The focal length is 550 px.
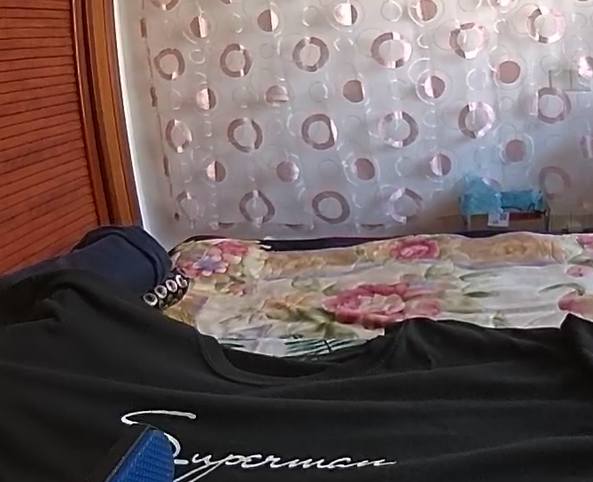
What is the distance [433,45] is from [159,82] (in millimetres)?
1169

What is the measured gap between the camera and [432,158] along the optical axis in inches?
82.05

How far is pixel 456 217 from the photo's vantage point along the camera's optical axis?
211.4 cm

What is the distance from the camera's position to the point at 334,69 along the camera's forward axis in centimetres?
208.5

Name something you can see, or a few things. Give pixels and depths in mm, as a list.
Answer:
- floral bedspread [425,290]: 1222 mm

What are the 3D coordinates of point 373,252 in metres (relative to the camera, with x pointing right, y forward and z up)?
(0.212, 1.505, -0.032)

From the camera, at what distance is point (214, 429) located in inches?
14.96

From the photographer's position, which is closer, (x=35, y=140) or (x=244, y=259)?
(x=35, y=140)

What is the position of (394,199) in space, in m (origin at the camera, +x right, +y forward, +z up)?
(0.387, 2.170, 0.167)

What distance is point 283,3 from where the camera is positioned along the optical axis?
2.06 m

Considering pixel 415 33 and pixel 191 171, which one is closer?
pixel 415 33

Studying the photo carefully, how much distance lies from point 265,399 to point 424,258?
42.02 inches

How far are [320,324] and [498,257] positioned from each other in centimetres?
51.8

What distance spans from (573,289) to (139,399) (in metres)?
1.01

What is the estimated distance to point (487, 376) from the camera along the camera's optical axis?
38.6 centimetres

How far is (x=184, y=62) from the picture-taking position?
2242 millimetres

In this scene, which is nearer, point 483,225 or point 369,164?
point 483,225

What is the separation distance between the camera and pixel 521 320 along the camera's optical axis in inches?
39.80
